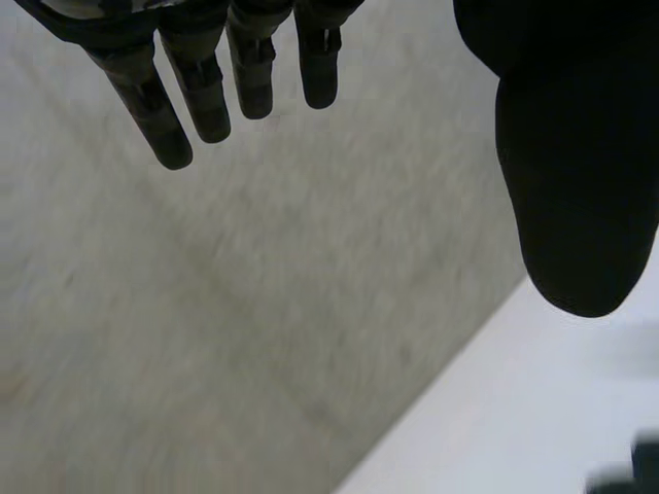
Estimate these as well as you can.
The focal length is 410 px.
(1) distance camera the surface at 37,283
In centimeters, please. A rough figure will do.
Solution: 55 centimeters
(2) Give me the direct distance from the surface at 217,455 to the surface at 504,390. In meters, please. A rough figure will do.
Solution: 0.41 meters
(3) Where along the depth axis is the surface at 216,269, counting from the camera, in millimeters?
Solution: 645 millimeters
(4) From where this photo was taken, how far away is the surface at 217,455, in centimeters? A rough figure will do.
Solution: 57 centimeters
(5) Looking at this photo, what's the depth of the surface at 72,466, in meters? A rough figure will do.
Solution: 0.51 meters
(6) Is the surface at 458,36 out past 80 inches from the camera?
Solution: nope
